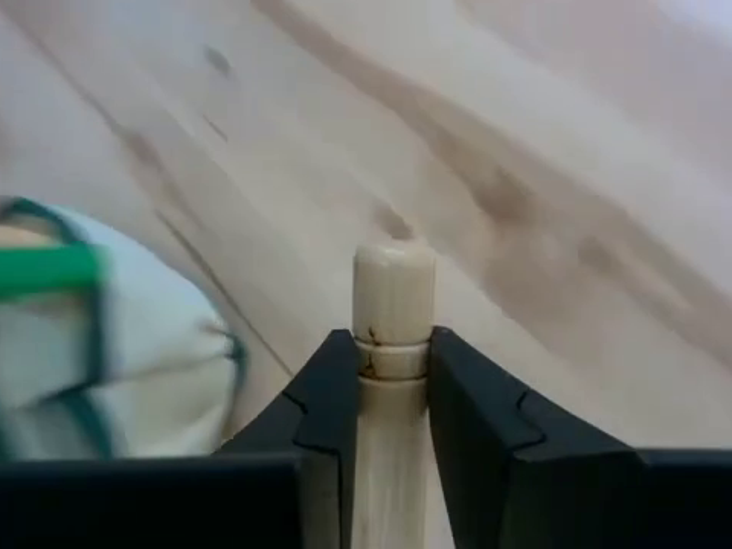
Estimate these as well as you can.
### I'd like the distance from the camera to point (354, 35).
roughly 245 millimeters

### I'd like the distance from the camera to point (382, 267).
roughly 100 millimeters

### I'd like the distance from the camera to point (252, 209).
roughly 249 millimeters

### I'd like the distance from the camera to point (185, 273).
roughly 256 millimeters

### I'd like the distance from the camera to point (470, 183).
roughly 214 millimeters

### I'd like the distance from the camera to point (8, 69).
roughly 335 millimeters

